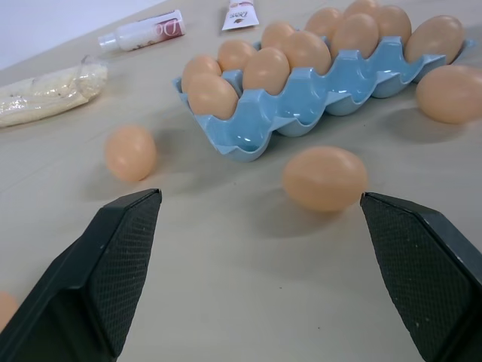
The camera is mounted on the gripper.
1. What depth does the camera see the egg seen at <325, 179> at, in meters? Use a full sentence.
From the lens, the egg seen at <325, 179> is about 0.160 m away.
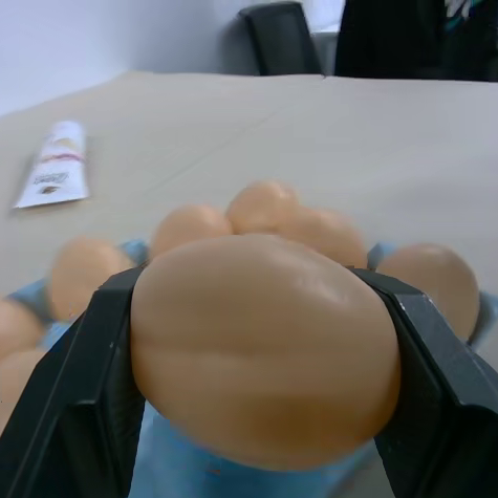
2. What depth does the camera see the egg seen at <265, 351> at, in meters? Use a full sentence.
From the lens, the egg seen at <265, 351> is about 0.066 m away.
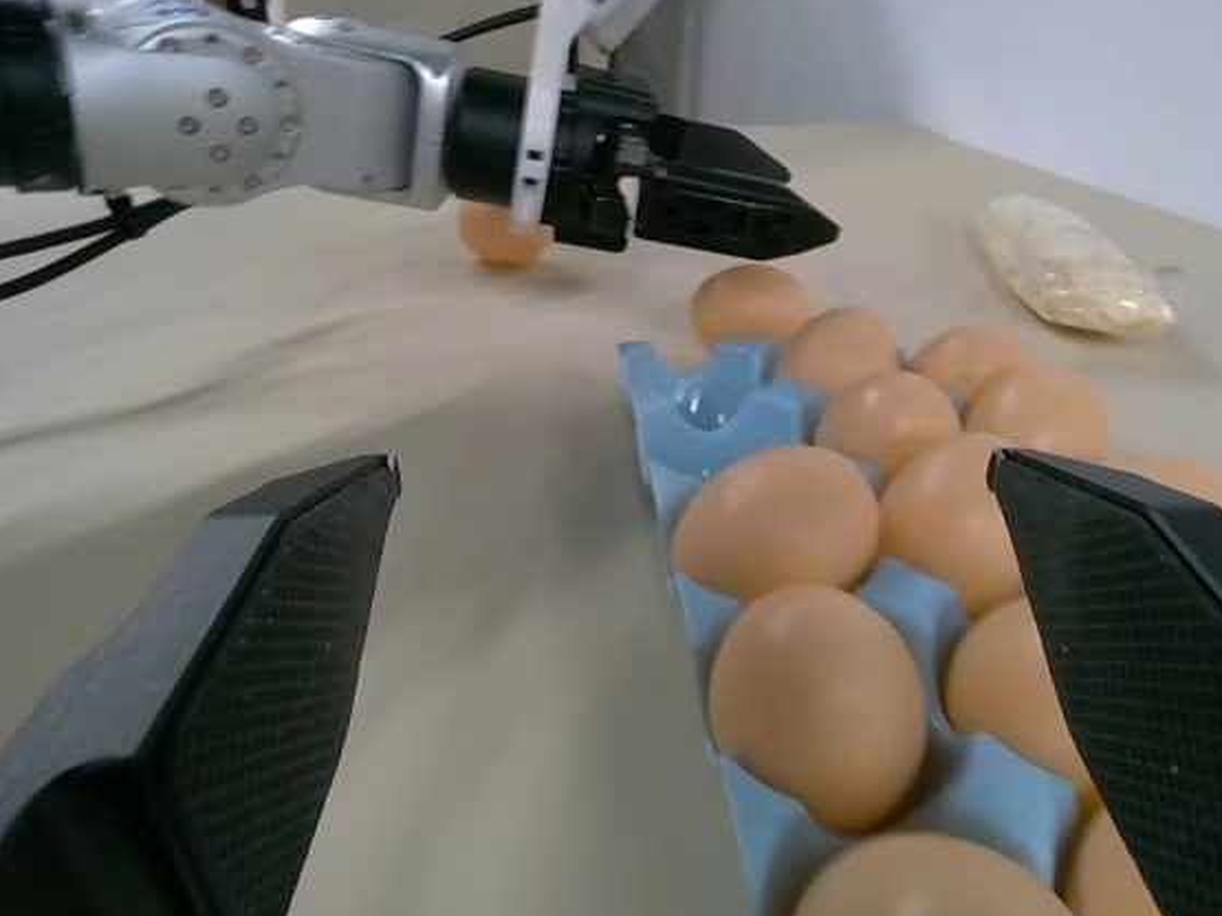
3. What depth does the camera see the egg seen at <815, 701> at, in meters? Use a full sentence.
From the lens, the egg seen at <815, 701> is about 0.161 m away.
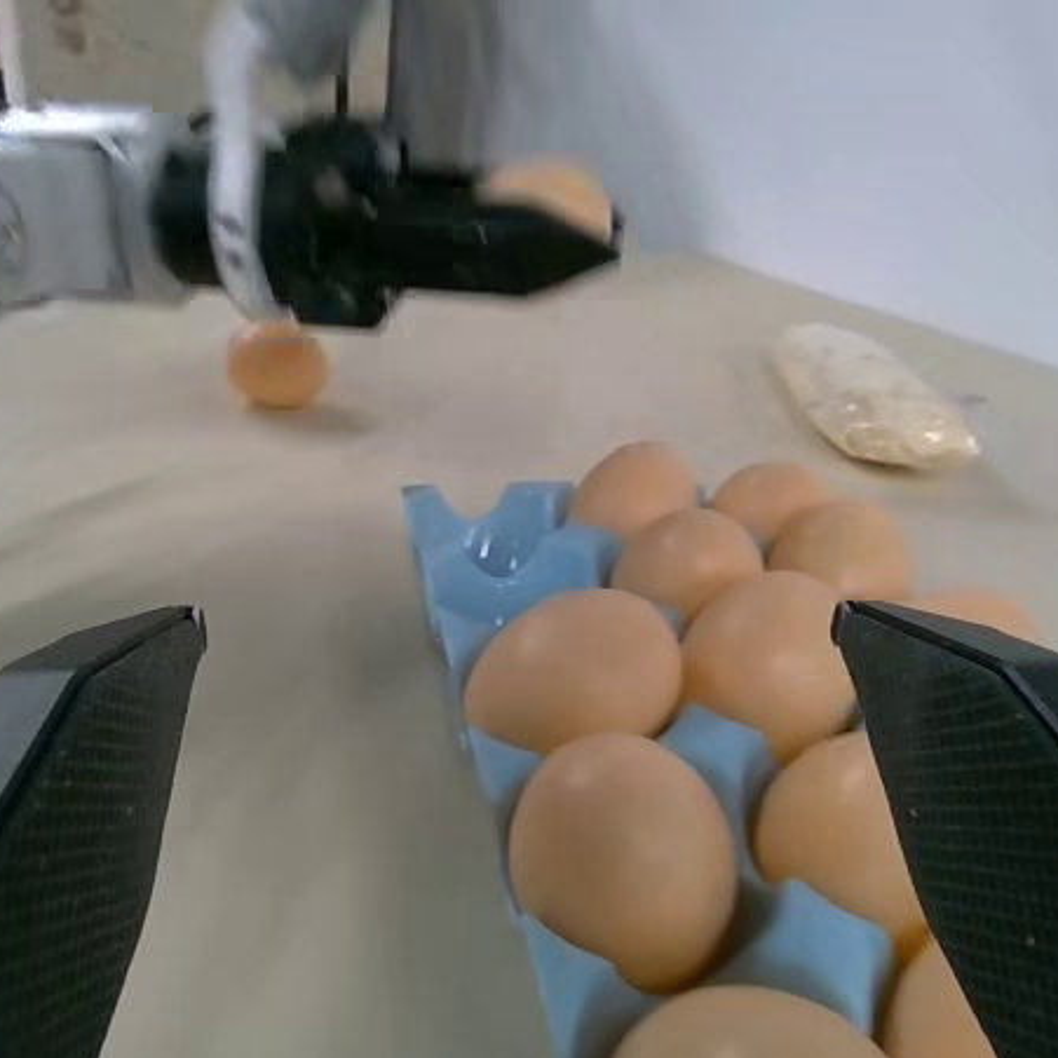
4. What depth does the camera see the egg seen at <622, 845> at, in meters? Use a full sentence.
From the lens, the egg seen at <622, 845> is about 0.164 m away.
